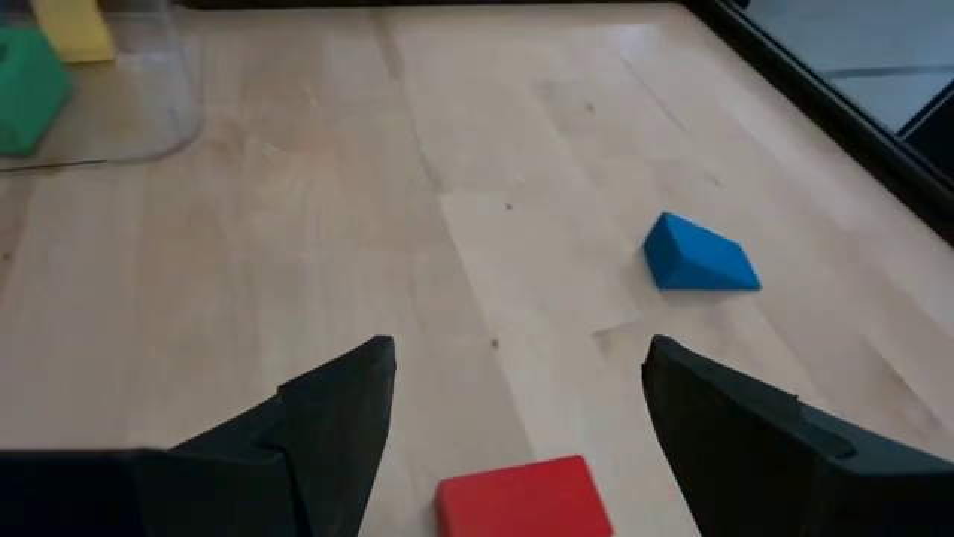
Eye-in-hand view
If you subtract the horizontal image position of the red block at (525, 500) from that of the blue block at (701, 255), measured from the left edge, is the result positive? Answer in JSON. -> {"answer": "yes"}
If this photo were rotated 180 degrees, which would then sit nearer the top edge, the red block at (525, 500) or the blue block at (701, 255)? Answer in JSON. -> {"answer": "the red block"}
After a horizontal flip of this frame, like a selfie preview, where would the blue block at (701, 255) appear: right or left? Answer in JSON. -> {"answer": "left"}
